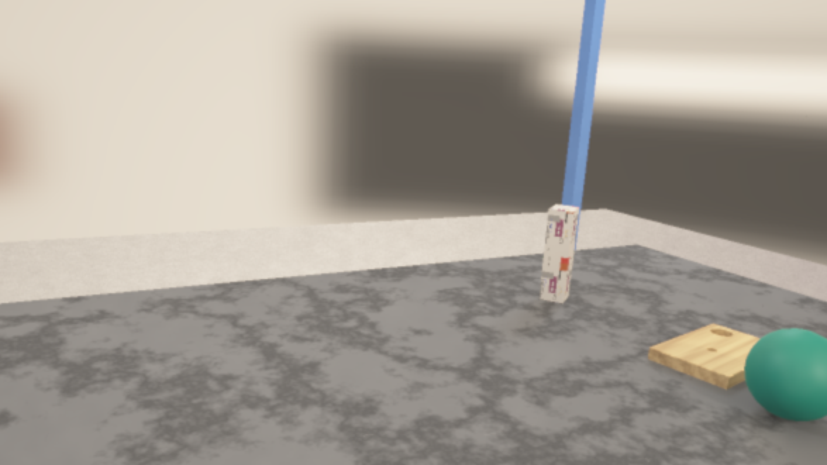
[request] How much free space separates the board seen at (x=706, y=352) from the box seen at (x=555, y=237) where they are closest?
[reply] 11.7cm.
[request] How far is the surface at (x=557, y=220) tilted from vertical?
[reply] 0 degrees.
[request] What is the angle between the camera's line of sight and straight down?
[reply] 77 degrees.
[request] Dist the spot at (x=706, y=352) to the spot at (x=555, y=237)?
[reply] 16.8cm.
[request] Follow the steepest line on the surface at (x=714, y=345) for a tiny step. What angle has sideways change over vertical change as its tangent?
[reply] 89 degrees.
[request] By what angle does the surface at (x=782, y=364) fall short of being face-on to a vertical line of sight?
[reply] 63 degrees.
